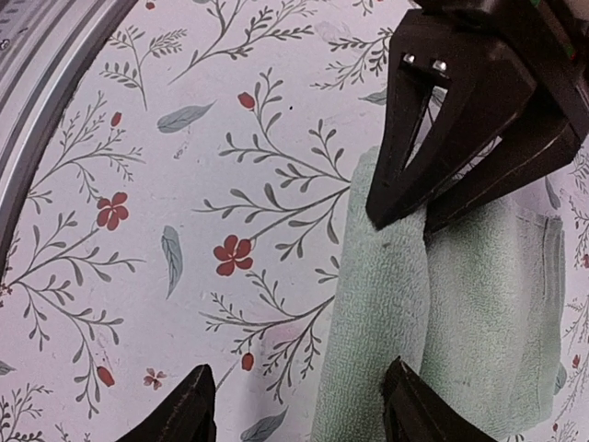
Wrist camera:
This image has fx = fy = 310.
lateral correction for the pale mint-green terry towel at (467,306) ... right
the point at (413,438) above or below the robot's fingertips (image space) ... below
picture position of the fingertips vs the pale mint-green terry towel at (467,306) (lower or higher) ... lower
